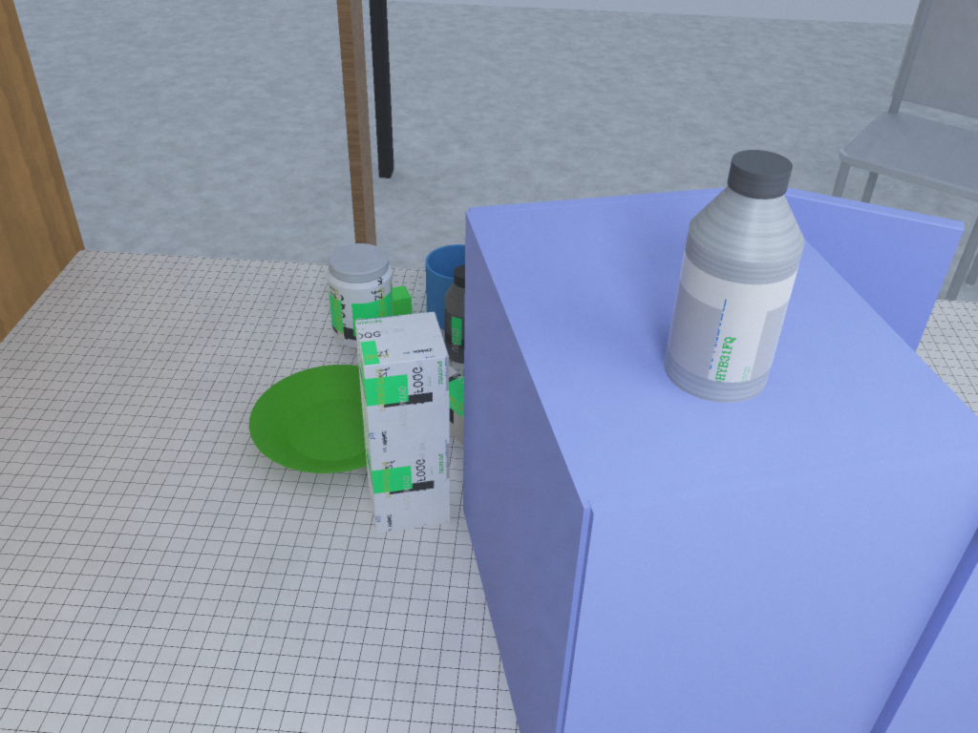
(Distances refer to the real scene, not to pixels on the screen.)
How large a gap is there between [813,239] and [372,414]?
393 mm

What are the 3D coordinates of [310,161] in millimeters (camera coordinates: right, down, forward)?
(-681, -783, 3429)

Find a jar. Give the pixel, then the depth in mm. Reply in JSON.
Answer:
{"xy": [358, 288], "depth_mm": 1030}

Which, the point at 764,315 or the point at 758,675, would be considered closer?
the point at 764,315

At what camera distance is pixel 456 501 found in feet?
2.929

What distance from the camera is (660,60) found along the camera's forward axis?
4.434 meters

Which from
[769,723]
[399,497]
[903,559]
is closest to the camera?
[903,559]

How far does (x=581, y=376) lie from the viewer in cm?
52.6

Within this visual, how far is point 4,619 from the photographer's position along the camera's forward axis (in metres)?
0.770

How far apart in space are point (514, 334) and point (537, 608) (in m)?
0.179

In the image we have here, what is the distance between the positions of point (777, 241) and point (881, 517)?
0.542ft

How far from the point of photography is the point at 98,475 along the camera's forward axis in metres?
0.909

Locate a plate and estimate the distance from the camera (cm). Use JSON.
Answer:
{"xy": [312, 421], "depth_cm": 97.7}

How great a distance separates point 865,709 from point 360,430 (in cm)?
55.3

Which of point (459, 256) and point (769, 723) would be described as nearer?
point (769, 723)

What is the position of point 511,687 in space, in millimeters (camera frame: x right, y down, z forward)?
(18, 256, 715)

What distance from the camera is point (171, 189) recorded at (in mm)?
3220

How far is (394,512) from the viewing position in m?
0.844

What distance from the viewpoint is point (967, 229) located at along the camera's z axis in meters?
3.123
